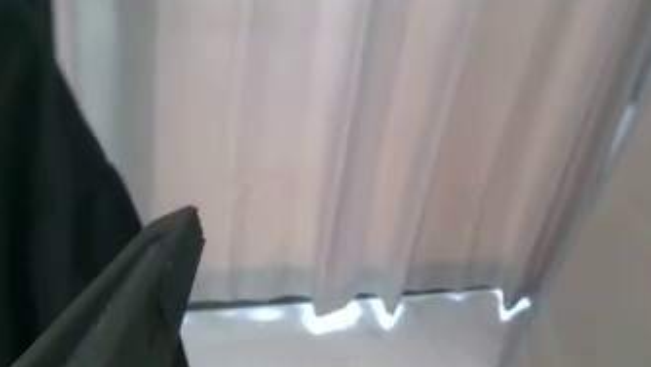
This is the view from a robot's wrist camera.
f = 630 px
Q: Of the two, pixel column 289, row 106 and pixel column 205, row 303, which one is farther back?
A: pixel column 205, row 303
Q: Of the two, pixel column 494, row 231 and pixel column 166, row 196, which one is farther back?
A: pixel column 494, row 231
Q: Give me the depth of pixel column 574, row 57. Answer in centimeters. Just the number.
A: 145
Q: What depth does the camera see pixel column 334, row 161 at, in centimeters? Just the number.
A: 142
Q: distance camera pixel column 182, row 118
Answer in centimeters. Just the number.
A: 127
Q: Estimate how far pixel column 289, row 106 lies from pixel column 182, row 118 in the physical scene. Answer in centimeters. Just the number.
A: 21
